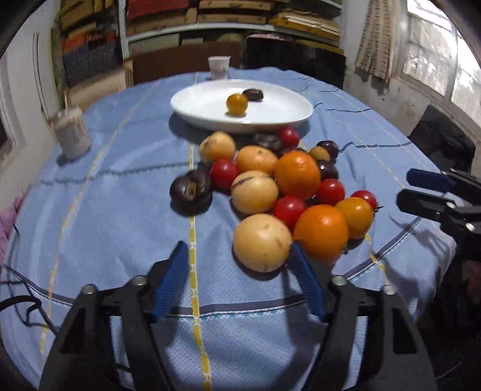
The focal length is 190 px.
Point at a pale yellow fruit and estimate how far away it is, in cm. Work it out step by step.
Position in the image: (254, 192)
Opposite edges: (231, 196), (277, 187)
Size in the image = sqrt((277 - 231)^2 + (196 - 187)^2) = 47 px
Real size: about 4.0 cm
Distance from the camera = focal length * real size / size in the image = 190 * 4.0 / 47 = 16.2 cm
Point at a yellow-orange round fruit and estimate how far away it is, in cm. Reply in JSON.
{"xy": [296, 173], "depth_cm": 15.0}
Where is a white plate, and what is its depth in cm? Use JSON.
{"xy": [199, 103], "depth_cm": 32.6}
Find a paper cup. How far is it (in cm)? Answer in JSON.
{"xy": [219, 63], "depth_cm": 47.6}
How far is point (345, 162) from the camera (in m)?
0.229
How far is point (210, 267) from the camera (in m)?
0.131
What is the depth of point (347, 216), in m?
0.131
